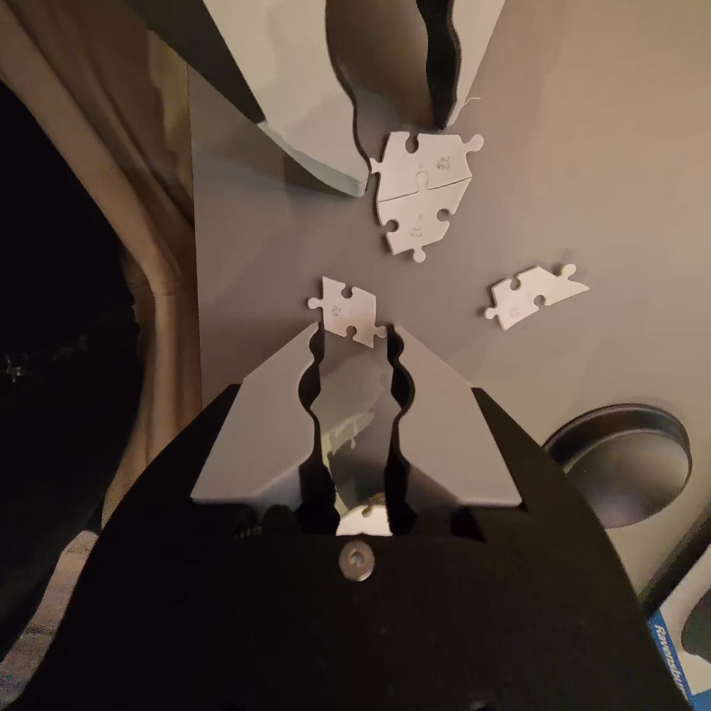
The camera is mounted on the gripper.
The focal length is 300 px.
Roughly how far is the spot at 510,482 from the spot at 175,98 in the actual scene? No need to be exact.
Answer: Approximately 0.21 m
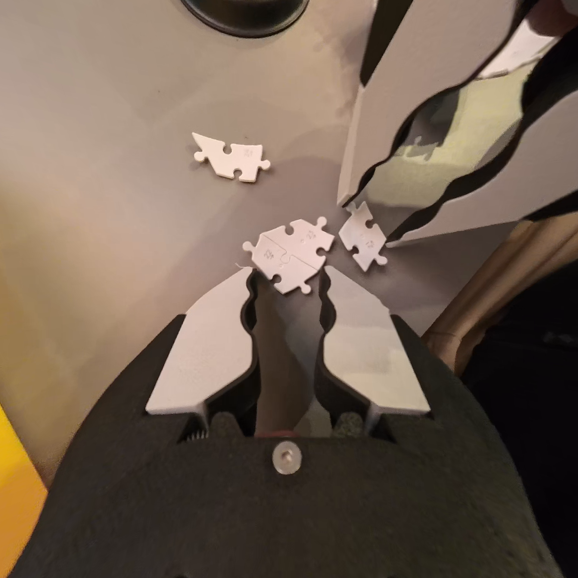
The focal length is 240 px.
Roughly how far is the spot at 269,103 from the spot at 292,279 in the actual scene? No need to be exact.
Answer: Approximately 0.11 m
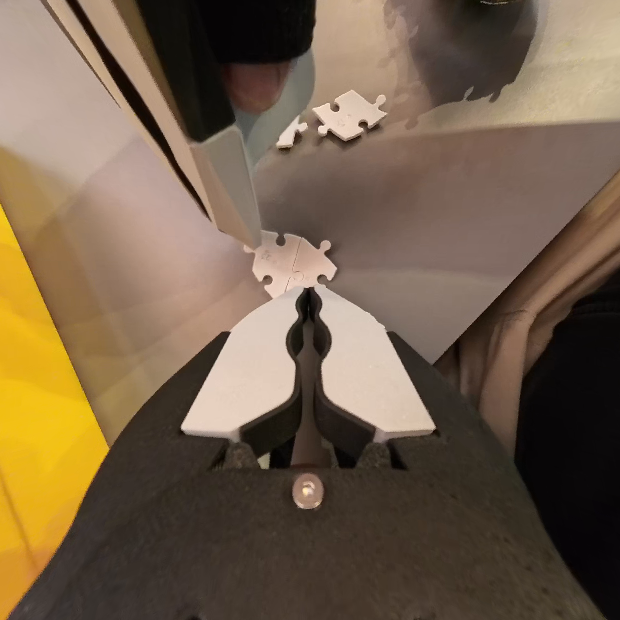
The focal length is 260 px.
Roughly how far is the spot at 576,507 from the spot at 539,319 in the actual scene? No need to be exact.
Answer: Approximately 0.10 m
